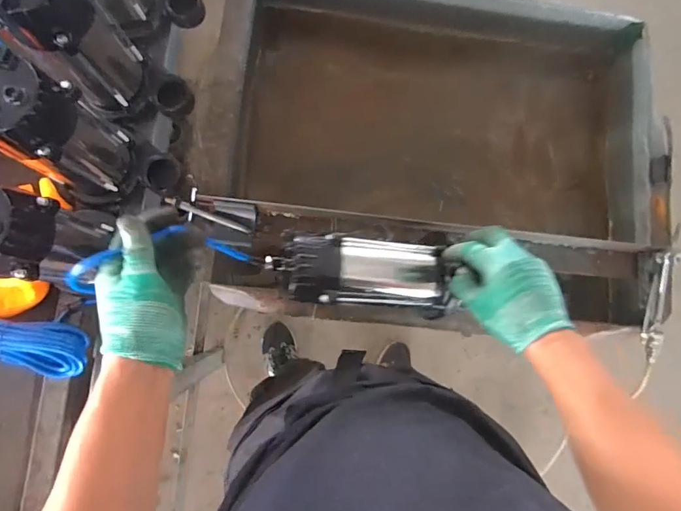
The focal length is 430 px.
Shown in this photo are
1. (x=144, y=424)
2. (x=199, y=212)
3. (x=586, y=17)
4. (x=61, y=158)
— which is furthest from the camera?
(x=586, y=17)

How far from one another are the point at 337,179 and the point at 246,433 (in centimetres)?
49.7

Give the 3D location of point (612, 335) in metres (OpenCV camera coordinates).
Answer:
(0.424, 0.125, 0.667)

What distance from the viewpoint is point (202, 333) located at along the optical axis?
47.71 inches

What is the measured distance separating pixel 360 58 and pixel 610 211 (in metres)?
0.55

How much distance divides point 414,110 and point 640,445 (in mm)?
655

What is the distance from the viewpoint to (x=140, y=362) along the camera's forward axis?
0.36 m

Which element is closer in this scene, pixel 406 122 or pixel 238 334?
pixel 406 122

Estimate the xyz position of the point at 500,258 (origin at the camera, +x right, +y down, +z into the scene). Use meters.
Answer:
(0.170, 0.003, 0.457)

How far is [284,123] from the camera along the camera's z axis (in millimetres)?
820

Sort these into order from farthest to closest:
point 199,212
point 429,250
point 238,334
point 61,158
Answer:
point 238,334, point 199,212, point 429,250, point 61,158

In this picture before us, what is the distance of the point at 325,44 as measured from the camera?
800mm

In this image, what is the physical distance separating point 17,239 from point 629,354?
0.81m

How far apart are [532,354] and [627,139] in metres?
0.57

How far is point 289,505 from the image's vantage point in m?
0.27

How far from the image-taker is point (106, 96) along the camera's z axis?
0.58 meters

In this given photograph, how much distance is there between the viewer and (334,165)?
2.783 feet

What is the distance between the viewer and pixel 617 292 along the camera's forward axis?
2.532 ft

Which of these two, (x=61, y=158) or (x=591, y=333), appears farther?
(x=591, y=333)

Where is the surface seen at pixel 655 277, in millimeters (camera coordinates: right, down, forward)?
(490, 34, 667)

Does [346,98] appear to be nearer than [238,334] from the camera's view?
Yes

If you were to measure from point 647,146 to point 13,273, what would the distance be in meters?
0.92

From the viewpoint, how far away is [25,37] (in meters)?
0.46
